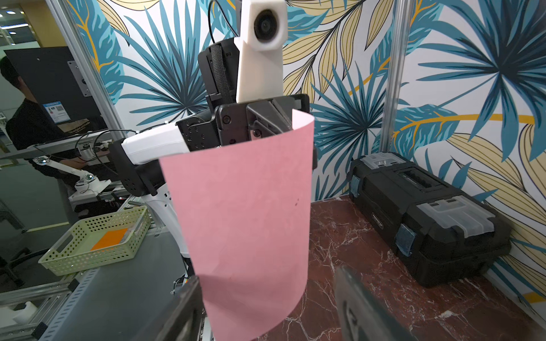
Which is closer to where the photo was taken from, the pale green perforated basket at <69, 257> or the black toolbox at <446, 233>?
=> black toolbox
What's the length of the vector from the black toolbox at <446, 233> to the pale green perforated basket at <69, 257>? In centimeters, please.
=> 113.7
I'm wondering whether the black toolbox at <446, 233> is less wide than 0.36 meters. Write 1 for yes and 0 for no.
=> 1
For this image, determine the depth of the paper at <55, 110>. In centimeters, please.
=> 68.9
